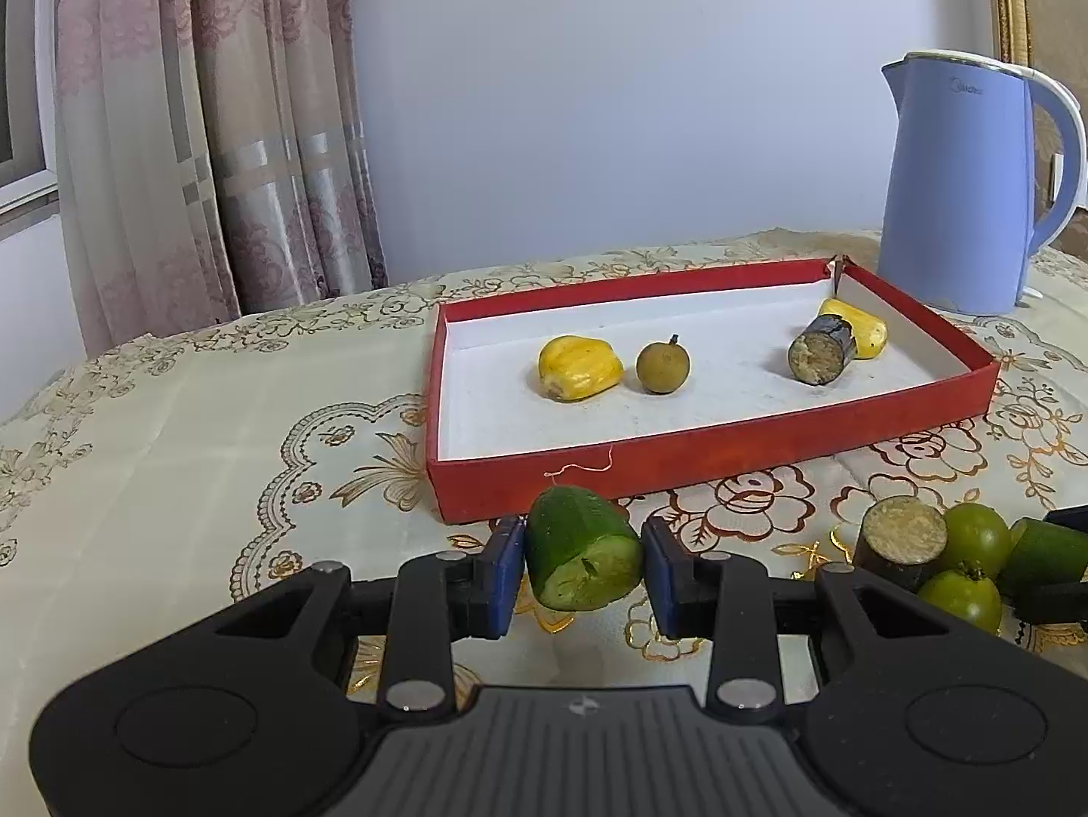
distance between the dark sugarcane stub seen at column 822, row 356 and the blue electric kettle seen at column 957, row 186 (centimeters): 24.3
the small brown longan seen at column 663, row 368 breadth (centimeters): 3.1
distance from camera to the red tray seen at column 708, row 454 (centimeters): 24.1
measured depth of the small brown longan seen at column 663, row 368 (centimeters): 30.7
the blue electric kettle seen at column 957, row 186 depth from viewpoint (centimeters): 37.6
